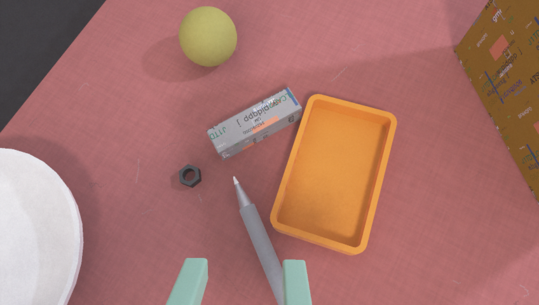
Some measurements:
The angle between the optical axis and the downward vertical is 19 deg.
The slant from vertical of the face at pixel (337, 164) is 90 deg.
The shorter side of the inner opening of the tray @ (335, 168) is 5cm.
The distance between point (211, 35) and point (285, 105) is 6cm.
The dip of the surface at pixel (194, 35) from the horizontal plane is 36 deg.
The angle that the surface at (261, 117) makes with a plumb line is 90 deg.
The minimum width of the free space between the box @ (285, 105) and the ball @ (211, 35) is 4cm.
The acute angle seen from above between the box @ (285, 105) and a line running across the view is 29 deg.
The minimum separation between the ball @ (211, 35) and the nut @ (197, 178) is 7cm.
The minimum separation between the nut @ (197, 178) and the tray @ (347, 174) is 5cm.
